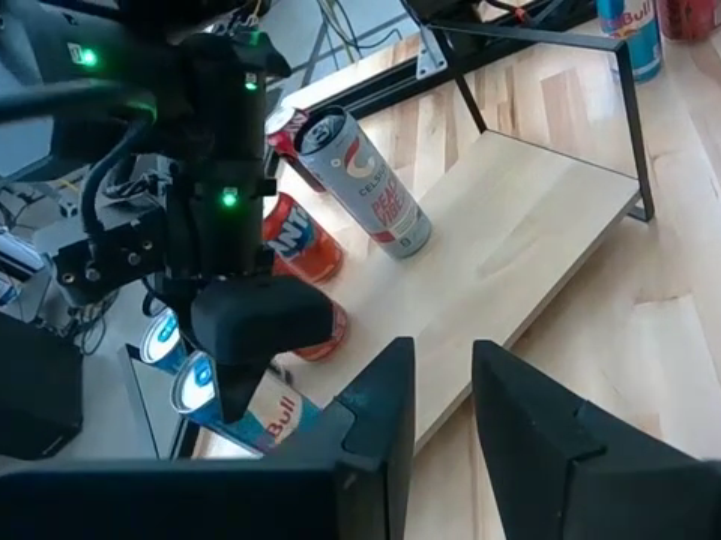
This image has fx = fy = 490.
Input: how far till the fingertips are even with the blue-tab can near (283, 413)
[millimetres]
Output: Approximately 180 mm
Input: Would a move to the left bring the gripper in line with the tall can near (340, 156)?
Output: Yes
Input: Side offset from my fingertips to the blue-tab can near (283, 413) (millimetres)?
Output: Left by 89 mm
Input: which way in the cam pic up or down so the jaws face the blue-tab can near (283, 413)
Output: Down
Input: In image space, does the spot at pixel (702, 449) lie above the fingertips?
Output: No
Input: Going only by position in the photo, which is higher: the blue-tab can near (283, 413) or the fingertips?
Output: The fingertips
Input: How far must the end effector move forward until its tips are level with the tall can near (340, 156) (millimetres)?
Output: Approximately 309 mm
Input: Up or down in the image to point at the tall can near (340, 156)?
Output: Up
